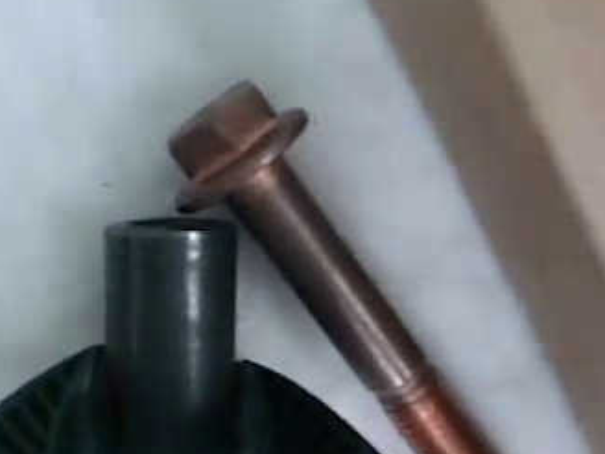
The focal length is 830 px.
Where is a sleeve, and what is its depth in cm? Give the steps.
Position in the image: (170, 310)
Endpoints: (106, 350), (235, 350)
Apparent size = 235 - 106 = 129 px
Real size: about 1.7 cm
Distance from the camera = focal length * real size / apparent size = 830 * 1.7 / 129 = 10.9 cm
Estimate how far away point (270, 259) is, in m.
0.11
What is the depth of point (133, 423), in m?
0.11
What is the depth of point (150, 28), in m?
0.11
